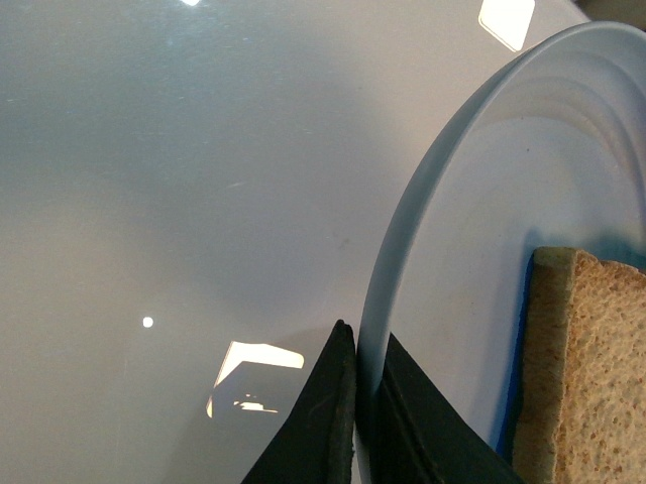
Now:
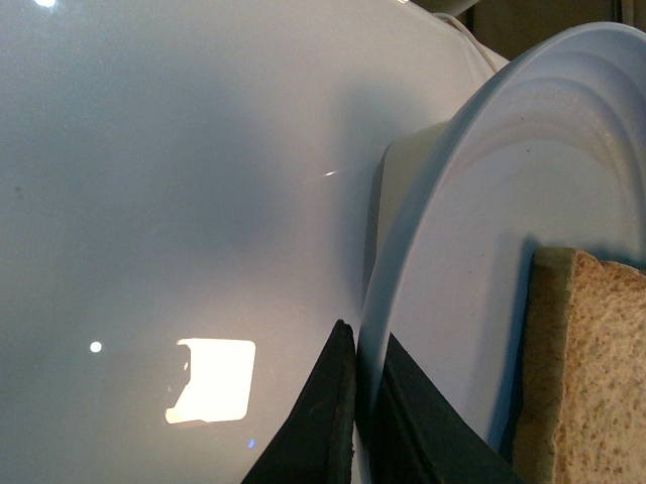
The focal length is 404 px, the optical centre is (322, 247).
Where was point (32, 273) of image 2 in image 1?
hidden
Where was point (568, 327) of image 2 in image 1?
moved
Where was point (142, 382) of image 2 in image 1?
hidden
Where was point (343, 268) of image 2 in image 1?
hidden
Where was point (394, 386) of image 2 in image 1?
on the gripper
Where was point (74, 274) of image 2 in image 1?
hidden
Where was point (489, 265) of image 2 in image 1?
moved
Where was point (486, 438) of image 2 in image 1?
moved
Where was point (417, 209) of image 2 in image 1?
moved
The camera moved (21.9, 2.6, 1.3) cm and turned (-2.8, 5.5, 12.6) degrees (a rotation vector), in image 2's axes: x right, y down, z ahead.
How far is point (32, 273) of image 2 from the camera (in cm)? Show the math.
Match in image 1: hidden, so can't triangulate
Depth ≈ 30.7 cm
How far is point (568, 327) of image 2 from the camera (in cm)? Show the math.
Match in image 1: it moved, so can't triangulate
Depth ≈ 13.8 cm
